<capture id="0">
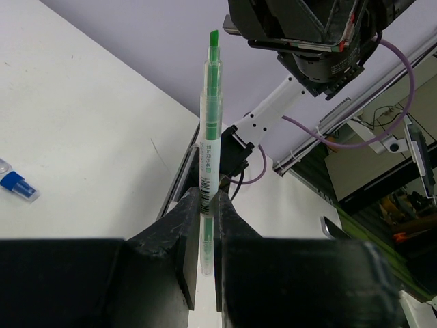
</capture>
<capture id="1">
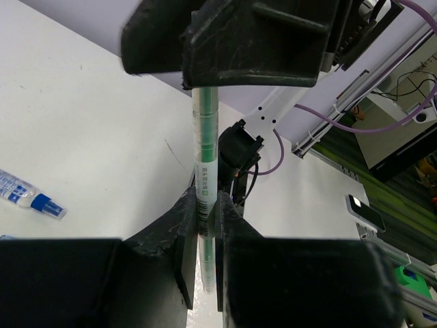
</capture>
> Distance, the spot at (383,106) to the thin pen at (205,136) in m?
approximately 0.814 meters
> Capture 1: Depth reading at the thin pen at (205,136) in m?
approximately 0.102 meters
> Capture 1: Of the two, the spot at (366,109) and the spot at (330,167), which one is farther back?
the spot at (366,109)
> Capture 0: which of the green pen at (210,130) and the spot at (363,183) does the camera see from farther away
the spot at (363,183)
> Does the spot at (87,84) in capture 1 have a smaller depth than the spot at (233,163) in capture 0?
no
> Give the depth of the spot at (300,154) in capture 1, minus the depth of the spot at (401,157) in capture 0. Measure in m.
-2.262 meters
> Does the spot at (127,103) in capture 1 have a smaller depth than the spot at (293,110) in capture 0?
yes
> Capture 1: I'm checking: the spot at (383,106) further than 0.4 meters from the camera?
yes
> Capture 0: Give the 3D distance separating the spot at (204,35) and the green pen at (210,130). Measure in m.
approximately 0.656 meters
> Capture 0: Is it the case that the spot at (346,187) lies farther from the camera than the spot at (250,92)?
yes
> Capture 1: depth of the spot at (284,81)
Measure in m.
approximately 0.109 meters
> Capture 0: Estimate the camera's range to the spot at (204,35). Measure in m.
approximately 0.691 meters
